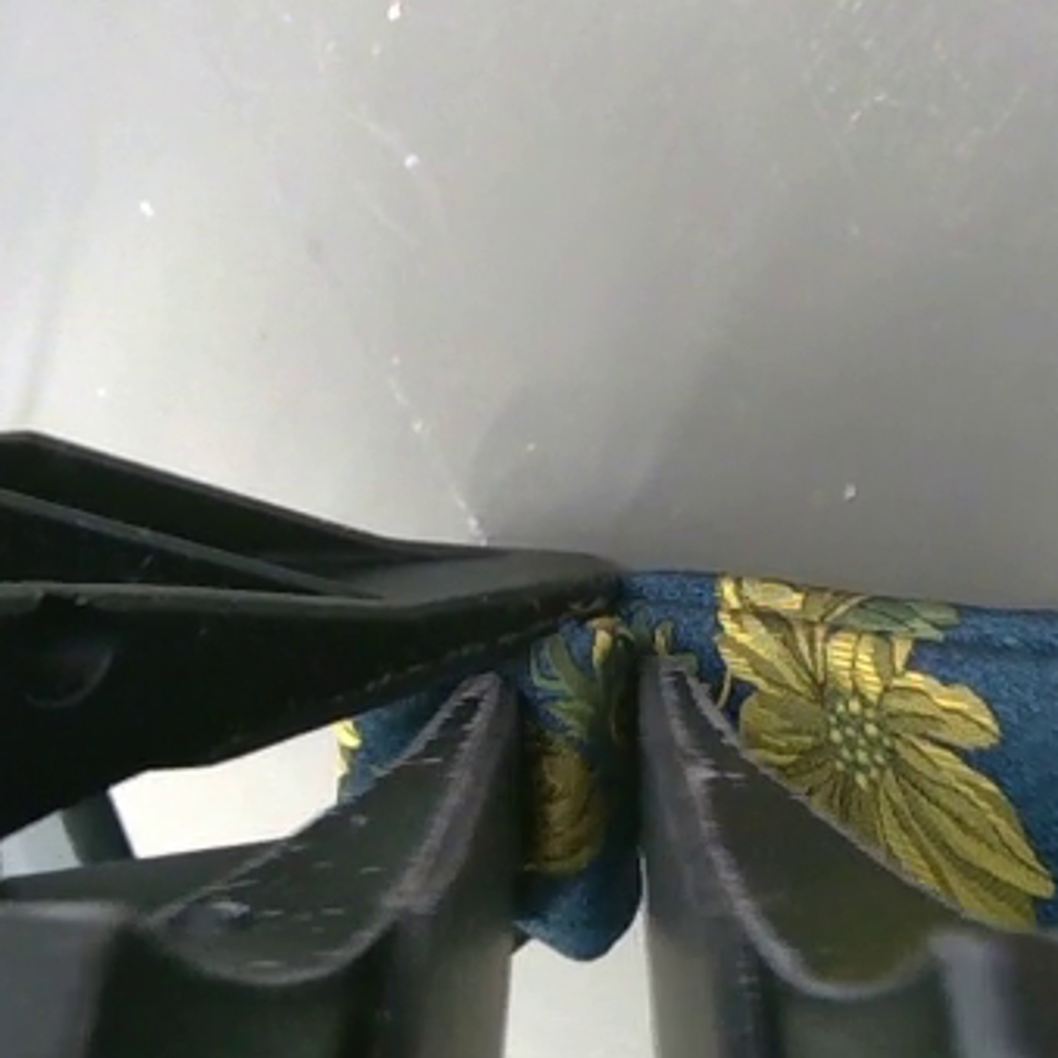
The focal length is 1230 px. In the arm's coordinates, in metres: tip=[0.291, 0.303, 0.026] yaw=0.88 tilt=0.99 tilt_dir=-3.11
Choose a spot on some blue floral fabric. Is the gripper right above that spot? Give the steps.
Blue floral fabric: at (1043, 766)
Going straight down, the gripper lands at: (580, 685)
Gap right in the picture ~ 0.060 m
Gap up in the picture ~ 0.008 m (measured in the arm's xy plane; from this camera angle, the point appears below the landing spot)
Picture right, in the arm's axes = (cos(yaw), sin(yaw)) = (cos(0.88), sin(0.88)) = (0.637, 0.771)
Picture up, in the arm's axes = (-sin(yaw), cos(yaw)) = (-0.771, 0.637)
Move = gap right * picture right + gap up * picture up = 0.060 * (0.637, 0.771) + 0.008 * (-0.771, 0.637) = (0.032, 0.051) m
New position = tip + move = (0.291, 0.303) + (0.032, 0.051) = (0.323, 0.354) m
Distance to move = sqrt(0.032**2 + 0.051**2) = 0.060 m
Lined up (within 0.02 m)? 0.060 >= 0.02, so no
